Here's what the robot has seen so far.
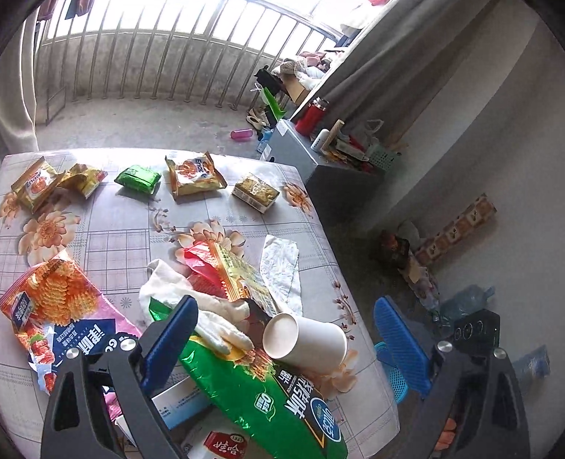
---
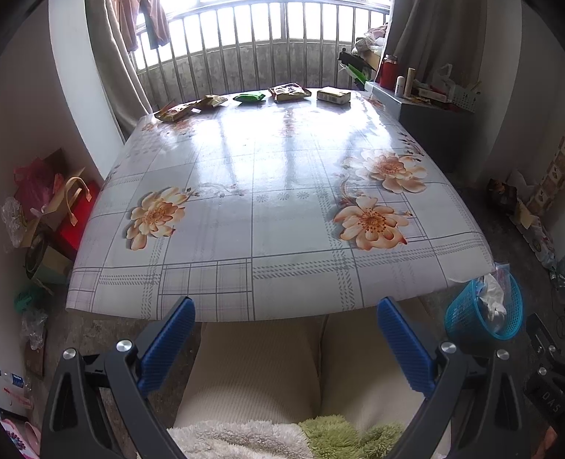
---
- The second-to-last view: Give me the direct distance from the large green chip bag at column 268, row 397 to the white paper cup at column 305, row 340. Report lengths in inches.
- about 3.1 in
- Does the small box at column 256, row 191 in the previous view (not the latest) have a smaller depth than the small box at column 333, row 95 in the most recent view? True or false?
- true
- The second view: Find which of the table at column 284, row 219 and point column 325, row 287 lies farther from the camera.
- the table at column 284, row 219
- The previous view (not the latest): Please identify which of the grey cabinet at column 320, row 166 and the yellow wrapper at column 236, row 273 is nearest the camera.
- the yellow wrapper
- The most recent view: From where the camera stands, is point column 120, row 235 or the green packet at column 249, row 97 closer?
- point column 120, row 235
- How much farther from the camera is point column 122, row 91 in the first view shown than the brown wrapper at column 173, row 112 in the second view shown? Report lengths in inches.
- 27.3 in
